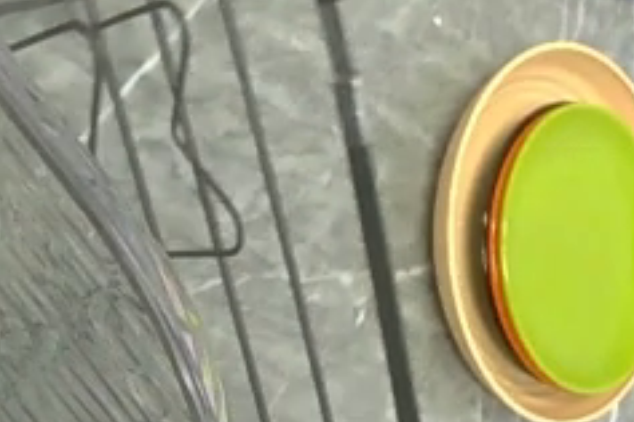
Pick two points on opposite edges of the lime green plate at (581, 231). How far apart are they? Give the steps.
Actual size ≈ 14.9 cm
Opposite edges: (579, 105), (579, 391)
Size in pixels = 391 - 105 = 286 px
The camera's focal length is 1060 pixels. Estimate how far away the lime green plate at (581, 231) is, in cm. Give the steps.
Distance from the camera = focal length · actual size / size in pixels = 1060 · 14.9 / 286 = 55.2 cm
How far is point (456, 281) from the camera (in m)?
0.505
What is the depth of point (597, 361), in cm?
56.2
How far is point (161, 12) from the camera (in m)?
0.418
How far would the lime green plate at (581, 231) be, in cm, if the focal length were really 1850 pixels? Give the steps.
Distance from the camera = focal length · actual size / size in pixels = 1850 · 14.9 / 286 = 96.4 cm
